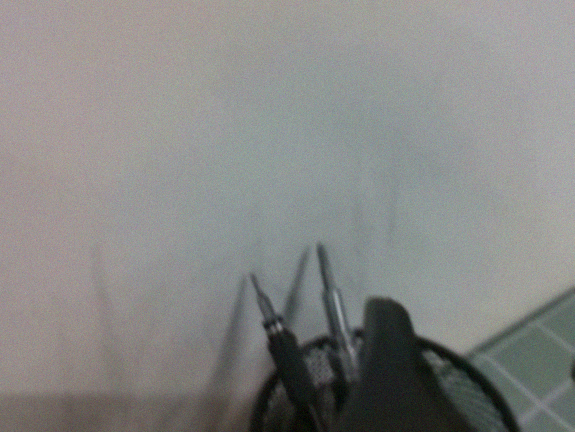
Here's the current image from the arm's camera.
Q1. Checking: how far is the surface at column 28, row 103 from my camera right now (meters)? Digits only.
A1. 0.136

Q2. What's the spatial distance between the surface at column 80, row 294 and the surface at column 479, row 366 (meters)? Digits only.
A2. 0.254

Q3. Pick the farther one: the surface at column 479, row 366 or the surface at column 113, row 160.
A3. surface at column 479, row 366

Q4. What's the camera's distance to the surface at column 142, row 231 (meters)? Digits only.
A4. 0.171

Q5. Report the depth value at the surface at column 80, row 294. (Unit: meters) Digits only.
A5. 0.168

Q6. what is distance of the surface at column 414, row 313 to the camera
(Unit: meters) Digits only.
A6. 0.280

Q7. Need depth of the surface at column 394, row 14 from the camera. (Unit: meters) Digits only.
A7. 0.181

